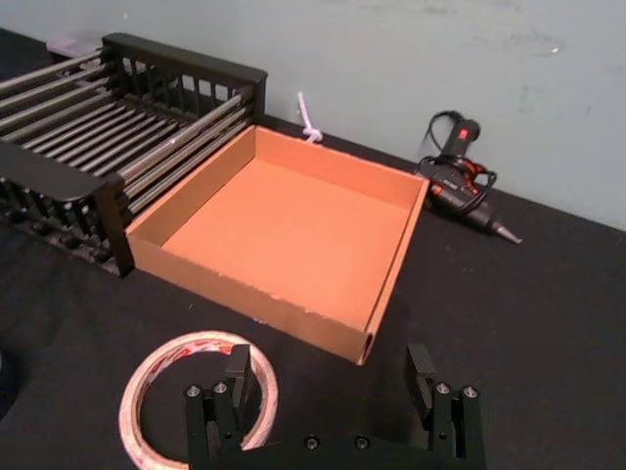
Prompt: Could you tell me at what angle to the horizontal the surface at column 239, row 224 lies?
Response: Approx. 0°

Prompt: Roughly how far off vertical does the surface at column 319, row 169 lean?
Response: Approx. 2°

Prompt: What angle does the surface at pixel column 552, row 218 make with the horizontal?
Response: Approx. 0°

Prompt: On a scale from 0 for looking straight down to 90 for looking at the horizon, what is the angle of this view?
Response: Approx. 48°

